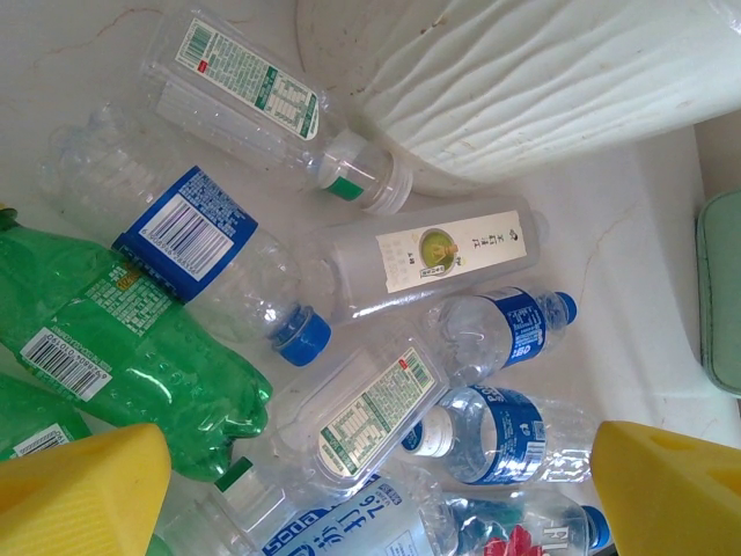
Operator: State the lateral offset of the green bottle @ (116,336) with respect to the gripper tips. (in centimeters) Reply in plain English.
Robot: For the green bottle @ (116,336): 10.3 cm to the left.
